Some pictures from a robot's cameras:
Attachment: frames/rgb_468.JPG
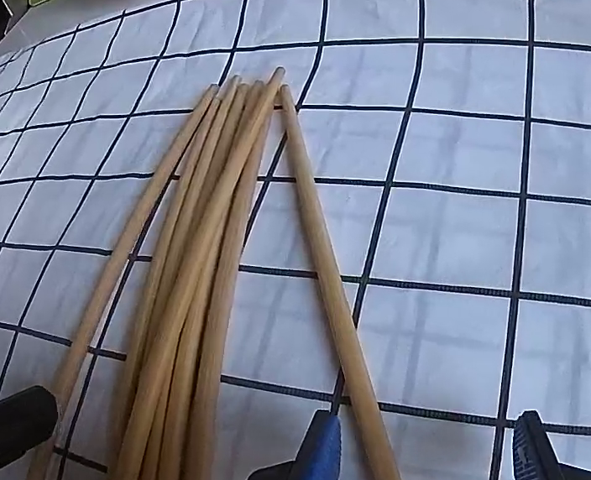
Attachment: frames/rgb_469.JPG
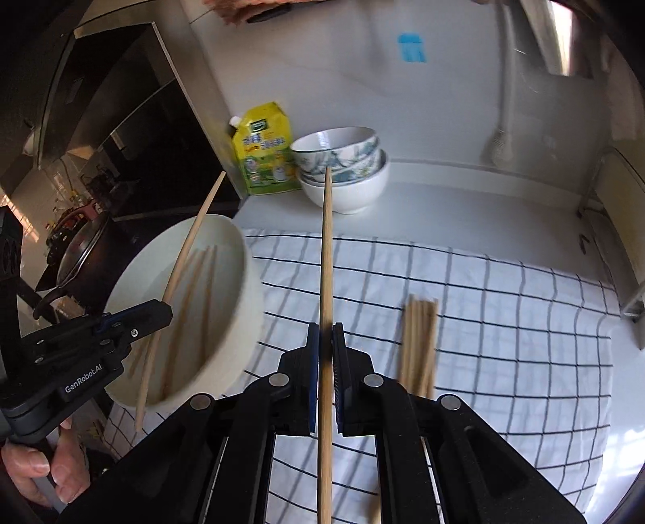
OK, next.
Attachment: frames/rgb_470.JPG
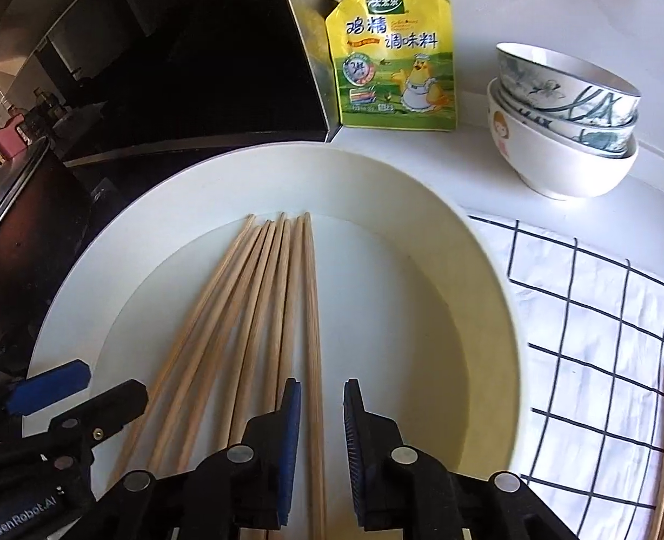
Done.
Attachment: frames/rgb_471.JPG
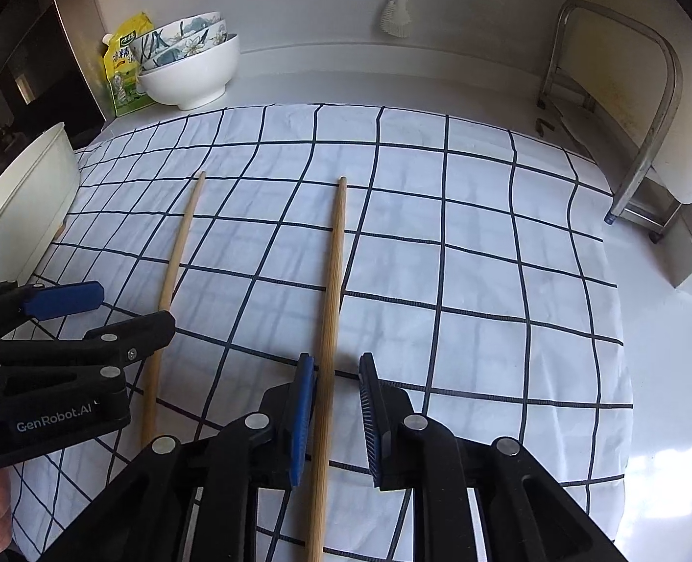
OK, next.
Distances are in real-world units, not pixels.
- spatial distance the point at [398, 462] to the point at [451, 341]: 7.4 cm
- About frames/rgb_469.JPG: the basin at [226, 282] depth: 31.8 cm
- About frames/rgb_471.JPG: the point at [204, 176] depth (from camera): 20.5 cm
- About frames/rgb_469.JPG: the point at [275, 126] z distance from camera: 37.9 cm
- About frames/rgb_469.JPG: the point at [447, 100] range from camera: 26.0 cm
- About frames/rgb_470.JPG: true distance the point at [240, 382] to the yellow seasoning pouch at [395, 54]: 31.9 cm
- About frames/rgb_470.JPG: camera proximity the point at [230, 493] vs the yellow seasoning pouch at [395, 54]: the point at [230, 493]
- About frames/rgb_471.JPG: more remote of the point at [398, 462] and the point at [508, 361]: the point at [508, 361]
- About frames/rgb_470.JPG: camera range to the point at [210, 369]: 18.2 cm
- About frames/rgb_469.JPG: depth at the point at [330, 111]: 34.0 cm
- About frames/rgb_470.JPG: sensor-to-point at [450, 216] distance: 14.8 cm
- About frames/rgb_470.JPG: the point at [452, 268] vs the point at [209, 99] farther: the point at [209, 99]
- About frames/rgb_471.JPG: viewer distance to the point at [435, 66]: 29.2 cm
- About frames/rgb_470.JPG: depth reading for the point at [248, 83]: 30.6 cm
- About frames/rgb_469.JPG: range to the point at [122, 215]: 73.2 cm
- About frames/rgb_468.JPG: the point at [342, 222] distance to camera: 17.7 cm
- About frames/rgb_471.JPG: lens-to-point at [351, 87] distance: 29.2 cm
